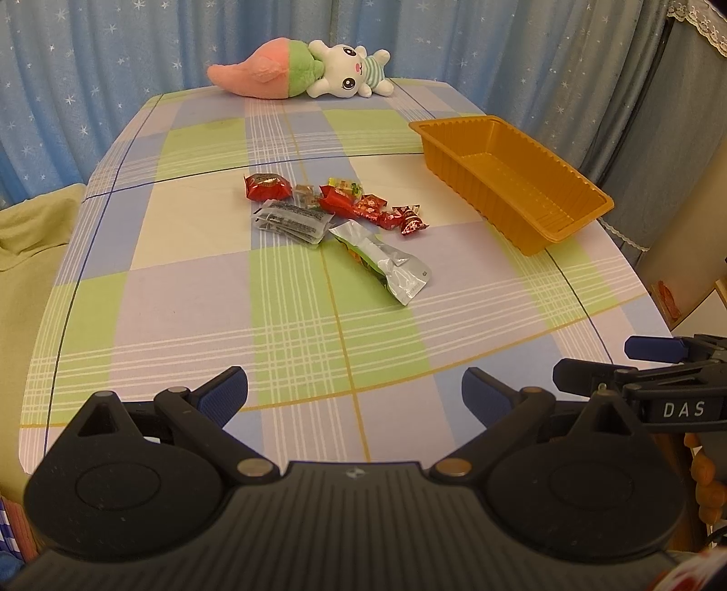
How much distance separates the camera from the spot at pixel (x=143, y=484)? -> The spot at pixel (x=143, y=484) sits about 1.9 in away.
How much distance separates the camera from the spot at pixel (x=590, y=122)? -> The spot at pixel (x=590, y=122) sits about 39.5 in away.
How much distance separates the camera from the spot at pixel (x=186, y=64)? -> The spot at pixel (x=186, y=64) sits about 25.7 in away.
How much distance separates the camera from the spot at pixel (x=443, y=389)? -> The spot at pixel (x=443, y=389) sits about 10.8 in away.
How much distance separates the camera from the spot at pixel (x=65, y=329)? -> The spot at pixel (x=65, y=329) sits about 10.4 in away.
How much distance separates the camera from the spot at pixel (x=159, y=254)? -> The spot at pixel (x=159, y=254) sits about 13.4 in away.
